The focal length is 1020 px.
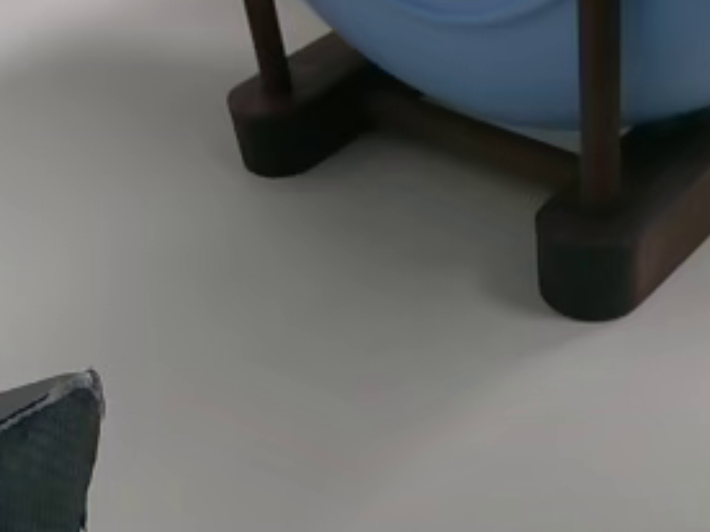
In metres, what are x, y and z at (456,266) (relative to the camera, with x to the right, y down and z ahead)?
(0.024, 0.000, 0.240)

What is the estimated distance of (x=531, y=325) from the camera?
220mm

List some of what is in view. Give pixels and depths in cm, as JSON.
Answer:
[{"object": "wooden dish rack", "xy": [708, 176], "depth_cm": 22.8}]

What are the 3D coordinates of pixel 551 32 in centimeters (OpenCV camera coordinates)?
(4.0, -4.8, 21.0)

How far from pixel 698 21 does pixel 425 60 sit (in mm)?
69

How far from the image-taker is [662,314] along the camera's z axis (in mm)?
216

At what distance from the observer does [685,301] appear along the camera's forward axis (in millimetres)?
218

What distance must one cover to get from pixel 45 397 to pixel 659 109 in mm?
165

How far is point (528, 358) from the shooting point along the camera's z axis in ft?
0.69

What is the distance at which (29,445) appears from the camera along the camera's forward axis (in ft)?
0.28

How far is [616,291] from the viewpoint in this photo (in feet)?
0.70

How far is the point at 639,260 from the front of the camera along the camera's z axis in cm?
21.3

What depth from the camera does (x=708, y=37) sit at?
0.648 feet
